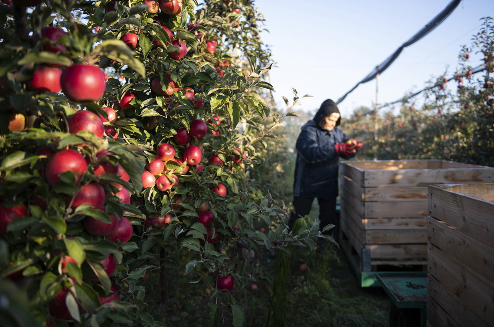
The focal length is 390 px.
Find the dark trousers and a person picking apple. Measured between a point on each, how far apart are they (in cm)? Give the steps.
Dark trousers: pixel (323, 211), depth ≈ 382.1 cm
Person picking apple: pixel (320, 165), depth ≈ 370.7 cm
Gap in the image plane ≈ 45.7 cm
Depth gap = 382.1 - 370.7 = 11.4 cm
Total distance = √(gap in the image plane² + depth gap²) = √(45.7² + 11.4²) = 47.1 cm
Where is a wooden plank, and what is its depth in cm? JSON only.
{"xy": [396, 209], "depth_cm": 292.7}
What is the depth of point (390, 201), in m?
2.93
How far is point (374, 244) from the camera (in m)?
2.96
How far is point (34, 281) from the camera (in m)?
1.23
